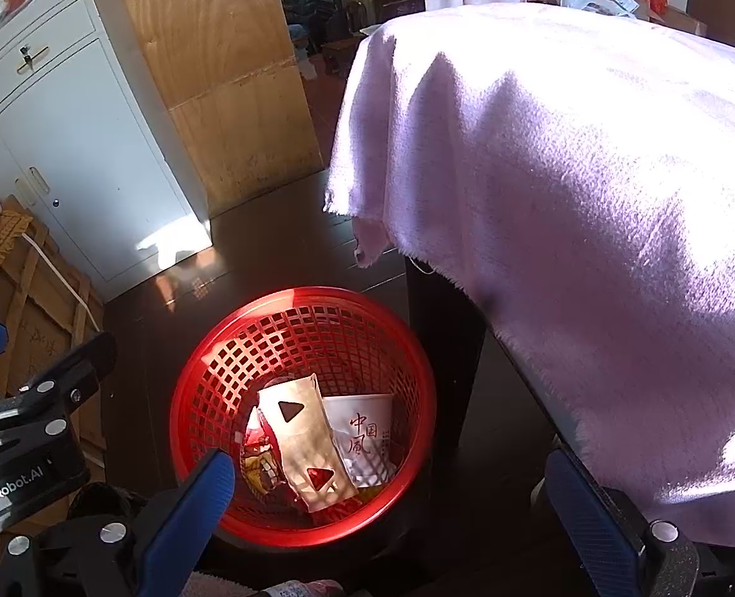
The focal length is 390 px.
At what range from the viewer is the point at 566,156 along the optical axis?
3.75 inches

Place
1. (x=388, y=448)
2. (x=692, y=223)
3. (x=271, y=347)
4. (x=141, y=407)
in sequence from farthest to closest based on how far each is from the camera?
(x=141, y=407)
(x=271, y=347)
(x=388, y=448)
(x=692, y=223)

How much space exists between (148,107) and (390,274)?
945 mm

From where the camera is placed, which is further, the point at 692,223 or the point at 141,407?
the point at 141,407

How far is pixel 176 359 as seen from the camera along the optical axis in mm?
1056

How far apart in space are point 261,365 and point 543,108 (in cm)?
32.6

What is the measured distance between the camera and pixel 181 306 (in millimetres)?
1191

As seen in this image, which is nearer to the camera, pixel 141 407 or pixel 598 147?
pixel 598 147

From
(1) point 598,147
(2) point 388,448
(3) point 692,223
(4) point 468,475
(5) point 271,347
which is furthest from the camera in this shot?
(4) point 468,475

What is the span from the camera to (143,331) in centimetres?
114.9

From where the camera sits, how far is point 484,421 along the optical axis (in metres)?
0.747

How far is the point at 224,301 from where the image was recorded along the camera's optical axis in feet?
3.844

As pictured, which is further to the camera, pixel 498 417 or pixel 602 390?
pixel 498 417

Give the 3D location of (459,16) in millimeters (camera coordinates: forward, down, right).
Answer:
(162, -151, 44)

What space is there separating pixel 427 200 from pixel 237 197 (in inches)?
64.44

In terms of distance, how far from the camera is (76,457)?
94 millimetres

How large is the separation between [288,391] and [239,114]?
4.556 feet

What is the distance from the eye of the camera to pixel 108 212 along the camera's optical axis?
105.5 centimetres

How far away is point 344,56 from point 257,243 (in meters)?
2.240

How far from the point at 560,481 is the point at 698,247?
0.072m

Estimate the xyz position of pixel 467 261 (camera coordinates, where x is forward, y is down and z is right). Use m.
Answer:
(0.164, -0.016, 0.043)

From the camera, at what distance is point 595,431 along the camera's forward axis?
0.103 m

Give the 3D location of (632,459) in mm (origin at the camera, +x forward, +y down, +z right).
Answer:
(84, 44, 75)
